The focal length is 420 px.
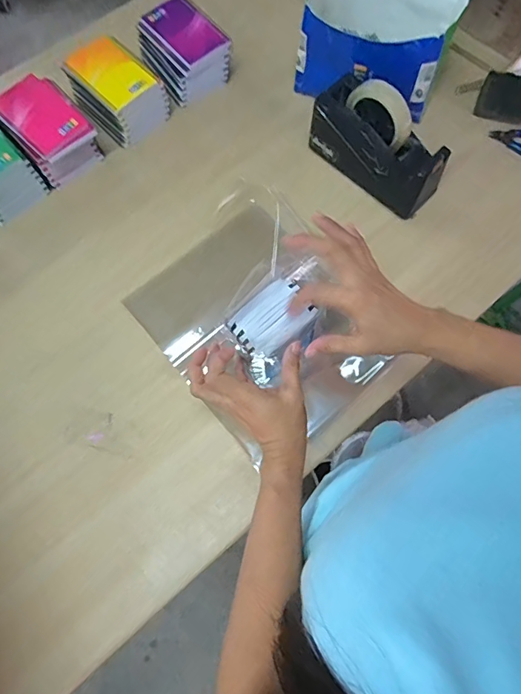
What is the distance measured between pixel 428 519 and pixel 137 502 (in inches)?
17.56

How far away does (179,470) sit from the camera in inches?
21.66

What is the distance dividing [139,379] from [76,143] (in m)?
0.367

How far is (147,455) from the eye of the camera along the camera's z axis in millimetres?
561

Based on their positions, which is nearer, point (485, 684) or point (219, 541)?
point (485, 684)

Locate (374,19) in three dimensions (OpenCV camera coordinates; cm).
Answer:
(20.5, -59.1, 76.5)

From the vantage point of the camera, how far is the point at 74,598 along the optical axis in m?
0.516

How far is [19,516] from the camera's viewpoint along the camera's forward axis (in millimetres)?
541

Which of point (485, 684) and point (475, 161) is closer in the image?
point (485, 684)

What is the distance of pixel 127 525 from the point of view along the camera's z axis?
54.1 cm

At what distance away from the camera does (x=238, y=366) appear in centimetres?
49.2

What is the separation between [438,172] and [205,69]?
1.324ft

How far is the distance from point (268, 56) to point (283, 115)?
0.420ft

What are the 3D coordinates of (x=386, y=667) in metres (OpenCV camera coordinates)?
(0.046, 0.118, 0.156)

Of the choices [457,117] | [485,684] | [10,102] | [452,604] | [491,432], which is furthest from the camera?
[457,117]

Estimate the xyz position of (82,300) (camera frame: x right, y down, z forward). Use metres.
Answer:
(-0.256, -0.068, 0.611)

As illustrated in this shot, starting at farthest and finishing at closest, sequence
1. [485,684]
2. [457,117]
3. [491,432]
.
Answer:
1. [457,117]
2. [491,432]
3. [485,684]

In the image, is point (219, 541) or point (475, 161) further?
point (475, 161)

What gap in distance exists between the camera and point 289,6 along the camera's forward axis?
0.773 metres

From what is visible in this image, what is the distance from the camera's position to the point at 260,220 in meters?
0.653

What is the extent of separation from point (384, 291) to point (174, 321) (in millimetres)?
308

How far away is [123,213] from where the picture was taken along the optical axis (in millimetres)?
661

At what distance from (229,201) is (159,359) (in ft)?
0.878
